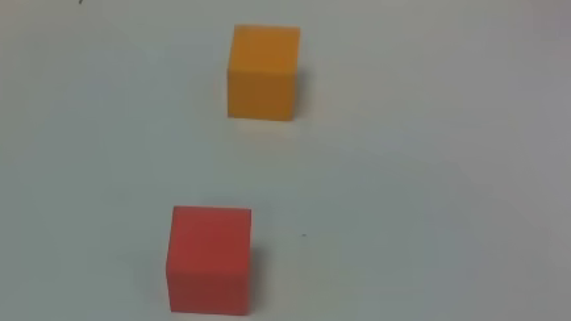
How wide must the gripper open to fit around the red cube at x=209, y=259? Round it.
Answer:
~4cm
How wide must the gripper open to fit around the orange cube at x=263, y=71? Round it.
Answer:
~4cm
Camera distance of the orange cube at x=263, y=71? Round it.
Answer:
~47cm
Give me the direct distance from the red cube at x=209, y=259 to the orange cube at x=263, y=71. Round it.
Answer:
~14cm
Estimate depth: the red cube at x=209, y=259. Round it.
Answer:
~39cm
